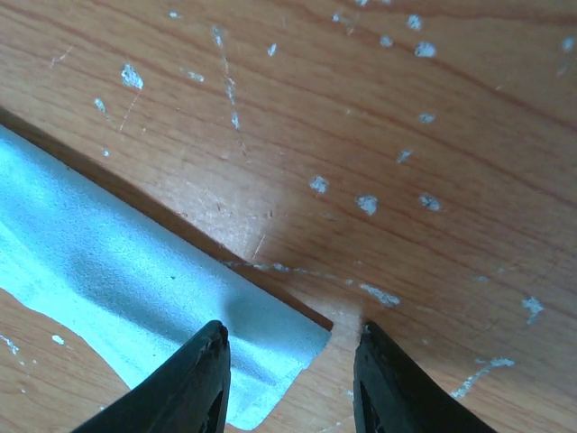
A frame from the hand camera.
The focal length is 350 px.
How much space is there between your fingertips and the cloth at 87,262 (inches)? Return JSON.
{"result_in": 2.5}
